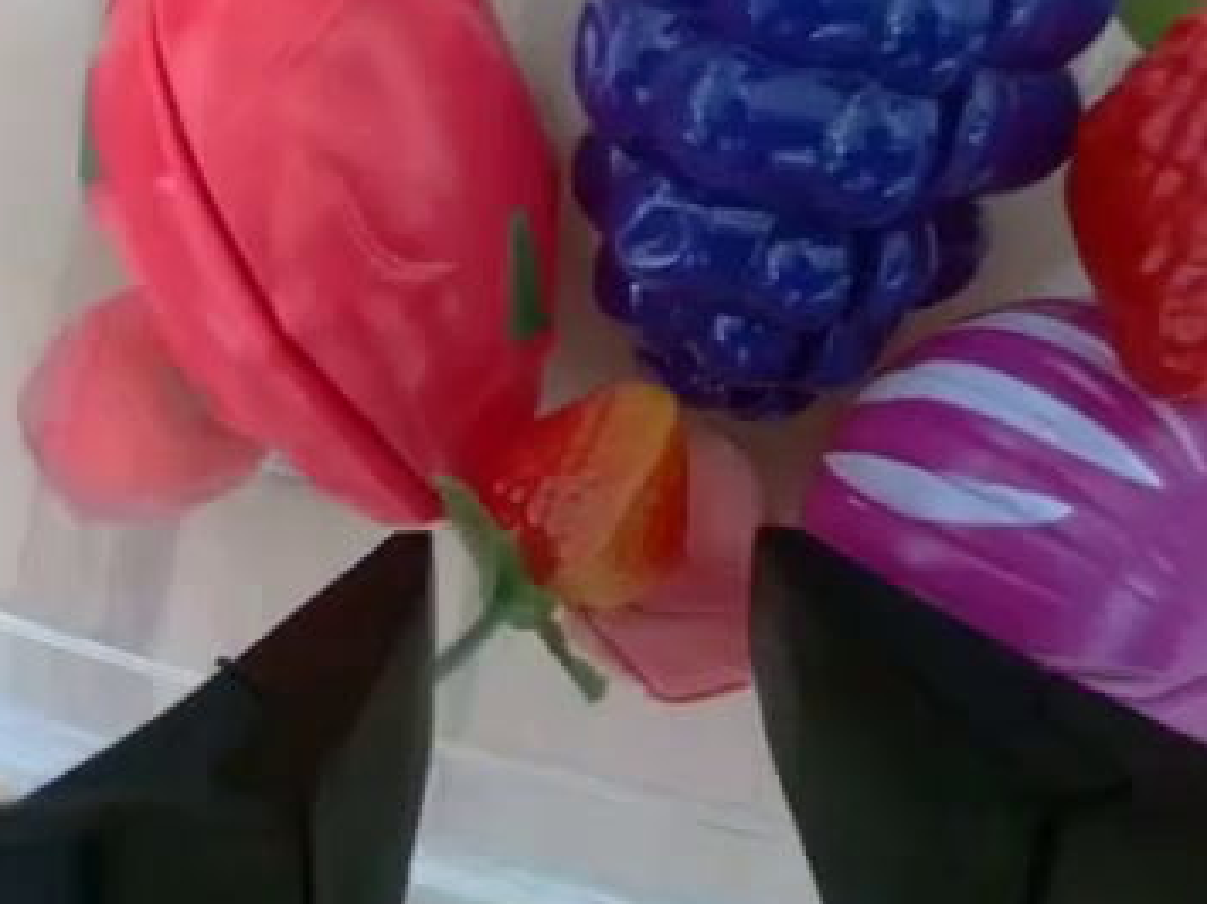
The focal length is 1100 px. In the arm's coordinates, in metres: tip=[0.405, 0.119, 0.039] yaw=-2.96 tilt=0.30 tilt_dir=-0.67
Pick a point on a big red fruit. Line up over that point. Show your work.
Big red fruit: pixel (311, 181)
Where the gripper would land: (591, 573)
Offset right in the image: about -0.026 m
Offset up in the image: about 0.038 m
Image right, in the arm's axes = (cos(yaw), sin(yaw)) = (cos(-2.96), sin(-2.96)) = (-0.984, -0.181)
Image up, in the arm's axes = (-sin(yaw), cos(yaw)) = (0.181, -0.984)
Move = offset right * image right + offset up * image up = -0.026 * (-0.984, -0.181) + 0.038 * (0.181, -0.984) = (0.032, -0.033) m
Target = tip + move = (0.405, 0.119) + (0.032, -0.033) = (0.437, 0.086) m
Length of the move = sqrt(0.032^2 + (-0.033)^2) = 0.046 m
Lined up before the move (within 0.02 m)? 0.046 >= 0.02, so no
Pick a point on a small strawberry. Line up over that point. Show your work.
Small strawberry: pixel (589, 487)
Where the gripper would land: (591, 573)
Offset right in the image: about -0.001 m
Offset up in the image: about 0.008 m
Image right, in the arm's axes = (cos(yaw), sin(yaw)) = (cos(-2.96), sin(-2.96)) = (-0.984, -0.181)
Image up, in the arm's axes = (-sin(yaw), cos(yaw)) = (0.181, -0.984)
Move = offset right * image right + offset up * image up = -0.001 * (-0.984, -0.181) + 0.008 * (0.181, -0.984) = (0.002, -0.008) m
Target = tip + move = (0.405, 0.119) + (0.002, -0.008) = (0.407, 0.111) m
Length of the move = sqrt(0.002^2 + (-0.008)^2) = 0.008 m
Lined up before the move (within 0.02 m)? 0.008 < 0.02, so yes
